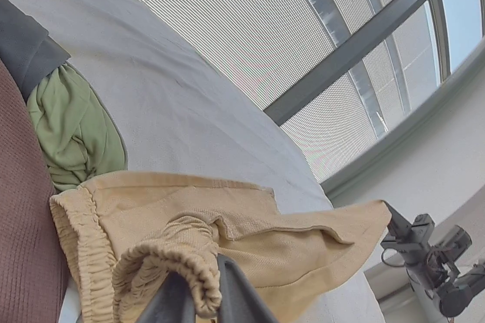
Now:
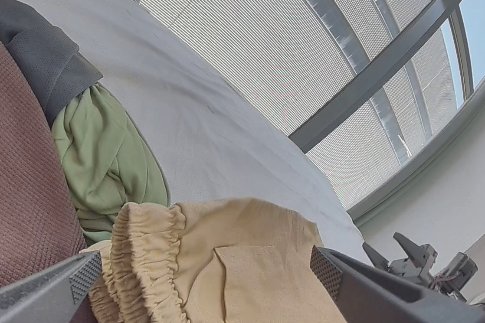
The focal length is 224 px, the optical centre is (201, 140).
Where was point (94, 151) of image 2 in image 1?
[61, 120]
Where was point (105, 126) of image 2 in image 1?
[70, 100]
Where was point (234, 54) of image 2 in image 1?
[209, 28]
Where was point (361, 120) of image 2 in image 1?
[340, 94]
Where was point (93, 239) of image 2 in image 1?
[60, 190]
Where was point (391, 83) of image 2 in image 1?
[372, 61]
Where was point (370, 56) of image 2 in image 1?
[351, 32]
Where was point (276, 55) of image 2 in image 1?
[252, 29]
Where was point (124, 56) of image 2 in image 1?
[93, 35]
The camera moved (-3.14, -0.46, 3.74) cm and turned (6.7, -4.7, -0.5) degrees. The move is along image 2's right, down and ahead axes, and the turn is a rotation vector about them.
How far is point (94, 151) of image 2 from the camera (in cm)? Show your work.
Match in image 1: (61, 120)
Lens distortion: too large to triangulate
Estimated depth ≈ 14.6 cm
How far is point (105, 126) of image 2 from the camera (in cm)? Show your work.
Match in image 1: (70, 100)
Lens distortion: too large to triangulate
Estimated depth ≈ 16.4 cm
